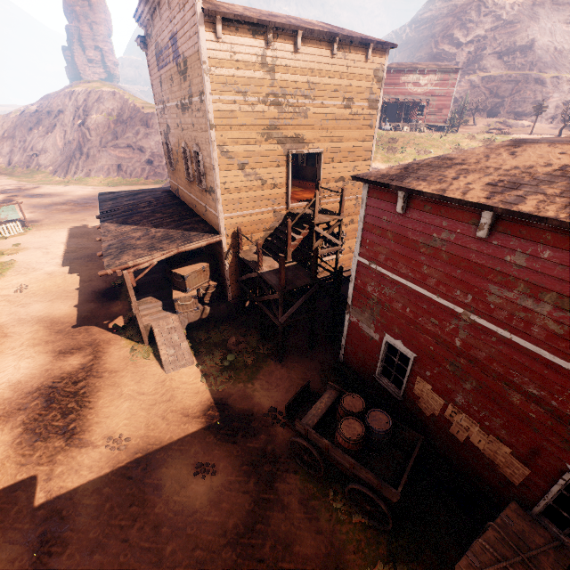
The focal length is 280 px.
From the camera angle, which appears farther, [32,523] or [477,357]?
[32,523]

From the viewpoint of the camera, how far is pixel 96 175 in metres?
45.6

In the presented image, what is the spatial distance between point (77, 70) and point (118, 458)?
89.9 metres

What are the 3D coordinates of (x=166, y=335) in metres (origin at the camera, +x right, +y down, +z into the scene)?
(-4.89, 2.07, 11.73)

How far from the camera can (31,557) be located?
6.22 meters

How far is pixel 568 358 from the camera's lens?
443 centimetres

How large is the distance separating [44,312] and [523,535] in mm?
18855

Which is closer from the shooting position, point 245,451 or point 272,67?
point 245,451

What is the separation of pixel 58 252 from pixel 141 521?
20.5 meters

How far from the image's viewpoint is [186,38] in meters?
9.75

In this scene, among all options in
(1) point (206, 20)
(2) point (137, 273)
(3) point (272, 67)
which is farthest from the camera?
(2) point (137, 273)

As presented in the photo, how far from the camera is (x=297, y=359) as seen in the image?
1150 cm

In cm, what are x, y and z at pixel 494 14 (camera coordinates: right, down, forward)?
(4080, -5258, 5544)

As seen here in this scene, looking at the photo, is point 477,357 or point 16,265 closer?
point 477,357

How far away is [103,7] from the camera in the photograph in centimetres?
6425

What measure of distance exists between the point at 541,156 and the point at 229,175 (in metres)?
9.09

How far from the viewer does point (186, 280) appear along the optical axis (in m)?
12.0

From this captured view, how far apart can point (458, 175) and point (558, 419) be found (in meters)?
4.60

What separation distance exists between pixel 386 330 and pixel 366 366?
1744mm

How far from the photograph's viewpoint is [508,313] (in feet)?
16.5

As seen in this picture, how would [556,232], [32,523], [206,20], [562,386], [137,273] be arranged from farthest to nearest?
1. [137,273]
2. [206,20]
3. [32,523]
4. [562,386]
5. [556,232]

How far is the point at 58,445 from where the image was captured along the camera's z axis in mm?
8375

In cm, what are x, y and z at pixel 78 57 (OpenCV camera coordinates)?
(-4630, -5110, 6400)
